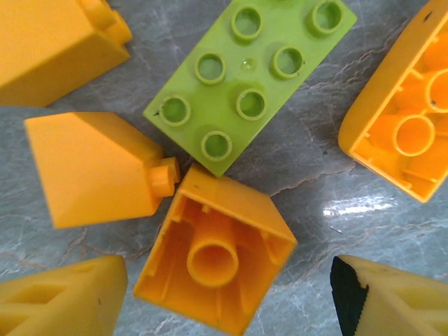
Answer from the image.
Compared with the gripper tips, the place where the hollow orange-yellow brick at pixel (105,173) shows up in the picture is higher.
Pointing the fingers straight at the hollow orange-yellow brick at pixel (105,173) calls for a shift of 32 mm to the left and 38 mm up.
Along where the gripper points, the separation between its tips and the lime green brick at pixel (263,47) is 19 mm.
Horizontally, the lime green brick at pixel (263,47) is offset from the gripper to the right.
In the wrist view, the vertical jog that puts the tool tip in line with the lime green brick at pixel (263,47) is 69 mm up.
